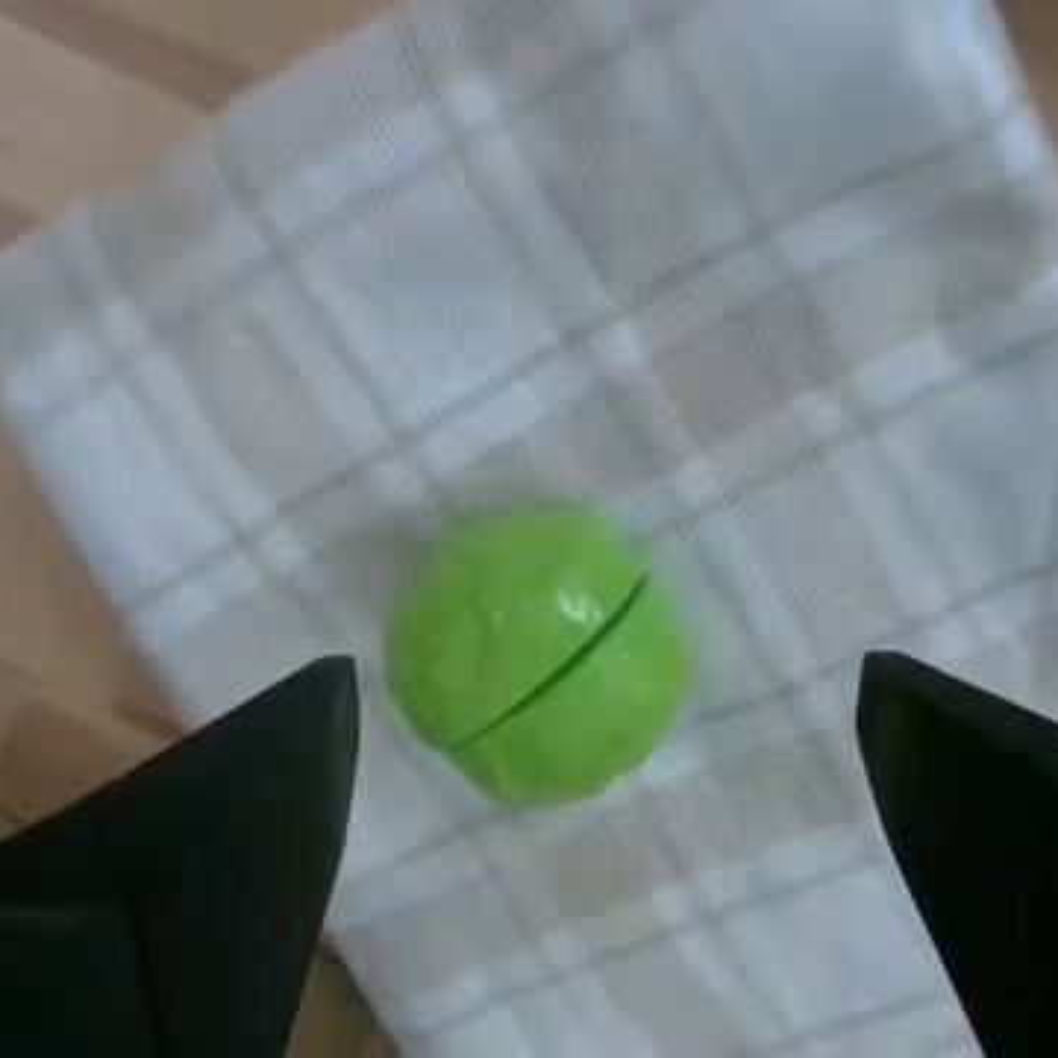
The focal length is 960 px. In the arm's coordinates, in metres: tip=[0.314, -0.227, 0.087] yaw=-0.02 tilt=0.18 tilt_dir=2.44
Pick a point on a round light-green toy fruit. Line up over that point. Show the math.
Round light-green toy fruit: pixel (542, 674)
Where the gripper would land: (638, 564)
Error right in the picture ≈ -0.014 m
Error up in the picture ≈ -0.013 m
Picture right, in the arm's axes = (cos(yaw), sin(yaw)) = (cos(-0.02), sin(-0.02)) = (1.000, -0.020)
Picture up, in the arm's axes = (-sin(yaw), cos(yaw)) = (0.020, 1.000)
Move = error right × picture right + error up × picture up = -0.014 × (1.000, -0.020) + (-0.013) × (0.020, 1.000) = (-0.014, -0.013) m
New position = tip + move = (0.314, -0.227) + (-0.014, -0.013) = (0.300, -0.240) m
Length of the move = √((-0.014)² + (-0.013)²) = 0.019 m
Lined up already (within 0.02 m)? 0.019 < 0.02, so yes
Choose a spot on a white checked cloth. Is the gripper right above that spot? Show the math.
White checked cloth: pixel (645, 260)
Where the gripper would land: (638, 564)
Error right in the picture ≈ -0.001 m
Error up in the picture ≈ 0.050 m
Picture right, in the arm's axes = (cos(yaw), sin(yaw)) = (cos(-0.02), sin(-0.02)) = (1.000, -0.020)
Picture up, in the arm's axes = (-sin(yaw), cos(yaw)) = (0.020, 1.000)
Move = error right × picture right + error up × picture up = -0.001 × (1.000, -0.020) + 0.050 × (0.020, 1.000) = (0.000, 0.050) m
New position = tip + move = (0.314, -0.227) + (0.000, 0.050) = (0.314, -0.177) m
Length of the move = √(0.000² + 0.050²) = 0.050 m
Lined up (within 0.02 m)? 0.050 ≥ 0.02, so no
